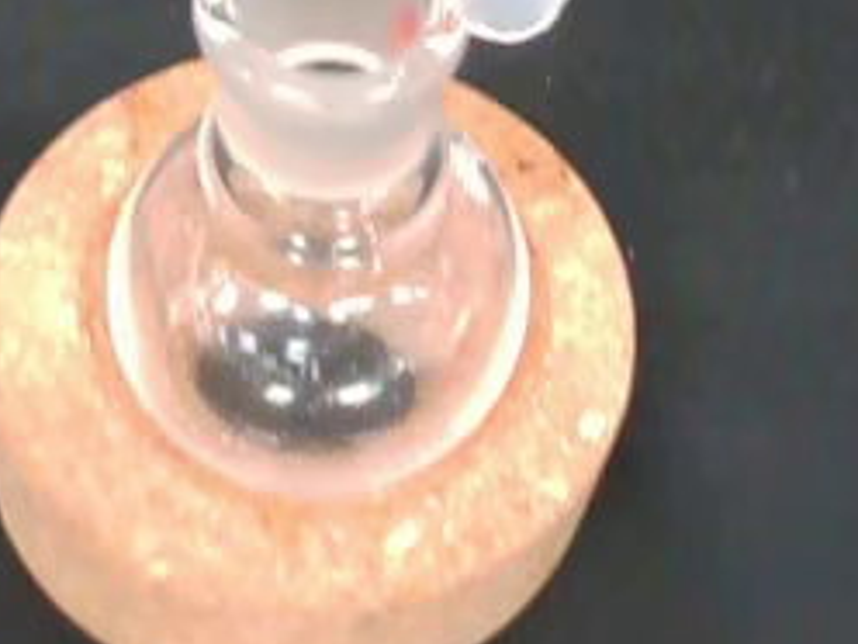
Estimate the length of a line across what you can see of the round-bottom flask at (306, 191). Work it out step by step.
Physical size ≈ 4.4 cm
Endpoints: (171, 149), (527, 261)
Size in the image = √((527 - 171)² + (261 - 149)²) = 373 px
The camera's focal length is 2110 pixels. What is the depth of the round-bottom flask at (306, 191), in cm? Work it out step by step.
Distance from the camera = focal length × physical size / size in the image = 2110 × 4.4 / 373 = 24.9 cm
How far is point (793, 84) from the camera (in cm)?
33.1
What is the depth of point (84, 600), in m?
0.25
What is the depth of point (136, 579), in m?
0.23
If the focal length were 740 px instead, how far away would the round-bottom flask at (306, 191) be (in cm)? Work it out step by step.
Distance from the camera = focal length × physical size / size in the image = 740 × 4.4 / 373 = 8.7 cm
